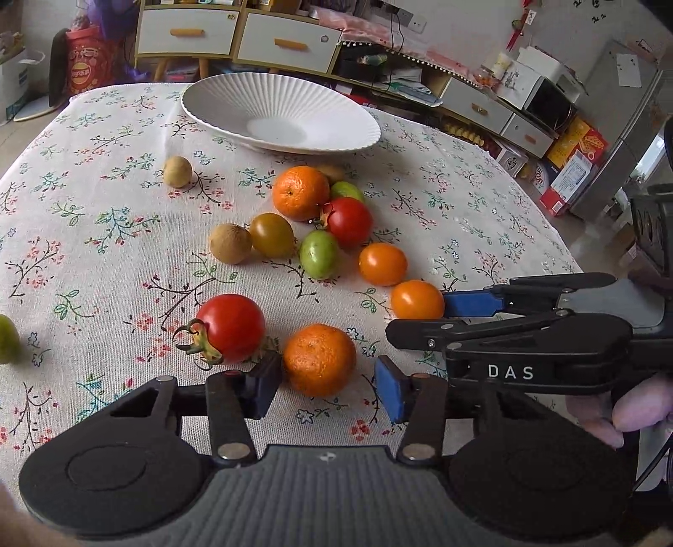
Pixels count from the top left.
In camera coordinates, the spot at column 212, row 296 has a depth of 17.7 cm.
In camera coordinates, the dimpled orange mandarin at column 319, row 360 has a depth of 14.3 cm.
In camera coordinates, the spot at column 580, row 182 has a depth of 130.9 cm.
